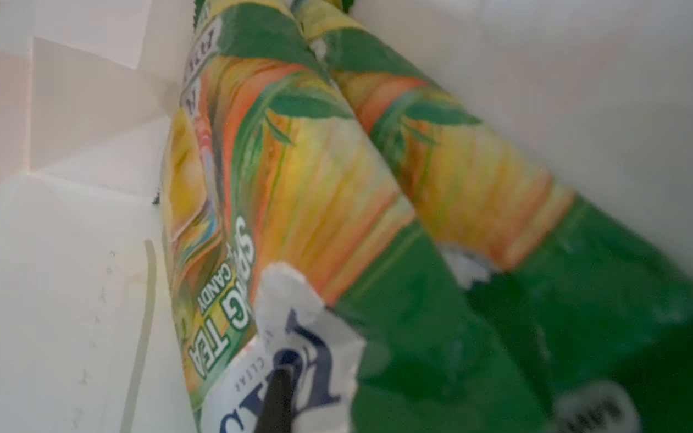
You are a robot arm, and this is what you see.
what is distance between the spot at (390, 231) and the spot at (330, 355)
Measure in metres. 0.026 metres
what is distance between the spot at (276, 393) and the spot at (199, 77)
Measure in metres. 0.089 metres
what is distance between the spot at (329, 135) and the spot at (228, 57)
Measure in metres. 0.044 metres
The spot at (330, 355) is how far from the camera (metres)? 0.076 metres
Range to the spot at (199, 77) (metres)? 0.111 metres
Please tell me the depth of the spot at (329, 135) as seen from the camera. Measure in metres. 0.086 metres
